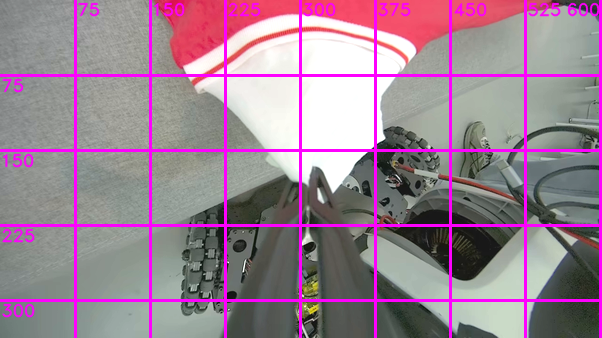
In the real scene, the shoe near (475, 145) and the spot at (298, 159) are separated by 48.2 in, point to point.
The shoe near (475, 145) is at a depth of 40.9 in.
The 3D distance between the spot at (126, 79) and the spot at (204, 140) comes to 2.7 in.
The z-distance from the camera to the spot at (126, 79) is 6.2 in.
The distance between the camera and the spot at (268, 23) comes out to 5.2 in.
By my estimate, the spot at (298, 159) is 4.6 in from the camera.
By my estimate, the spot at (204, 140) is 7.7 in from the camera.
